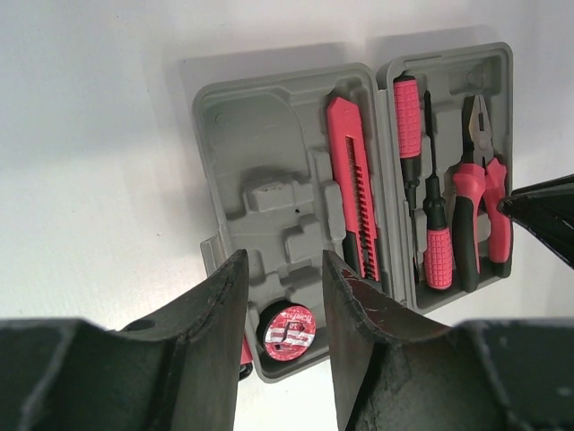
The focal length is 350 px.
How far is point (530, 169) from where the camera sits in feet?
1.113

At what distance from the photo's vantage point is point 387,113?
239mm

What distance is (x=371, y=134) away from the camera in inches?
9.43

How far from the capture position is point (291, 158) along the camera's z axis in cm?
23.6

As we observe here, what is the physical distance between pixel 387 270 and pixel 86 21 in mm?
250

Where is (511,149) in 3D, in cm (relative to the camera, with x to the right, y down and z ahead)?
(18.6, -5.6, 28.9)

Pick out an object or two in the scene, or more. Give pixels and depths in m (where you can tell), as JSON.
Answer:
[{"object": "small black ring", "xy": [289, 328]}, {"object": "thick red-handled screwdriver", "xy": [406, 108], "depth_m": 0.241}, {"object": "thin red-handled screwdriver", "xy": [434, 215], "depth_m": 0.276}]

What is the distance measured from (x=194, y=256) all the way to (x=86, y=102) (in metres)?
0.109

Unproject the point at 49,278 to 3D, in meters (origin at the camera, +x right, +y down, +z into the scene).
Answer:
(-0.139, 0.036, 0.200)

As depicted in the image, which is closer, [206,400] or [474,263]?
[206,400]

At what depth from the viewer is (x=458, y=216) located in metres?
0.282

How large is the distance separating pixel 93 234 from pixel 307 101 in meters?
0.157

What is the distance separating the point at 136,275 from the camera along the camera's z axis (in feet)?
0.716

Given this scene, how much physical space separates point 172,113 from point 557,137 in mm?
364

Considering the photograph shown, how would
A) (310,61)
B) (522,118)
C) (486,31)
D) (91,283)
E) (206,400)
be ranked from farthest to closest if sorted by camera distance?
(522,118) > (486,31) > (310,61) > (91,283) > (206,400)

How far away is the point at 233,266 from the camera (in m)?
0.122

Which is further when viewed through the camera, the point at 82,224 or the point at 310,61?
the point at 310,61

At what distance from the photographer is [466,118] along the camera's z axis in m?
0.272
